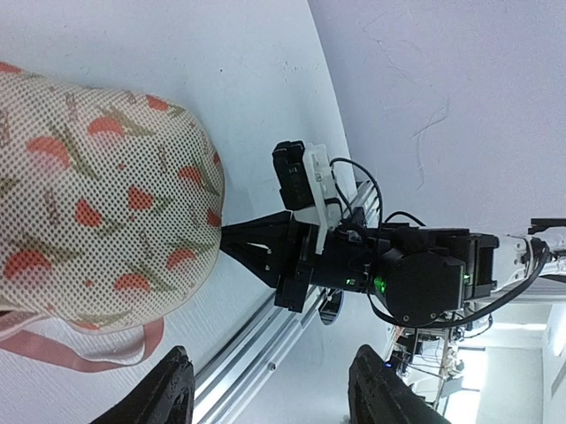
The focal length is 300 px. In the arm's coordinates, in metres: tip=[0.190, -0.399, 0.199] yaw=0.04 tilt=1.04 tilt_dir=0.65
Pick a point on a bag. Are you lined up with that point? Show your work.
Bag: at (112, 177)
Spot straight below the gripper: (103, 295)
Offset right in the image ≈ 0.005 m
Offset up in the image ≈ 0.080 m
Image right, in the arm's axes = (cos(yaw), sin(yaw)) = (cos(0.04), sin(0.04)) = (0.999, 0.040)
Image up, in the arm's axes = (-sin(yaw), cos(yaw)) = (-0.040, 0.999)
Move = offset right * image right + offset up * image up = 0.005 * (0.999, 0.040) + 0.080 * (-0.040, 0.999) = (0.002, 0.080) m
New position = tip + move = (0.190, -0.399) + (0.002, 0.080) = (0.192, -0.319) m
Distance to move = sqrt(0.002^2 + 0.080^2) = 0.080 m
Lined up (within 0.02 m)? 0.080 >= 0.02, so no
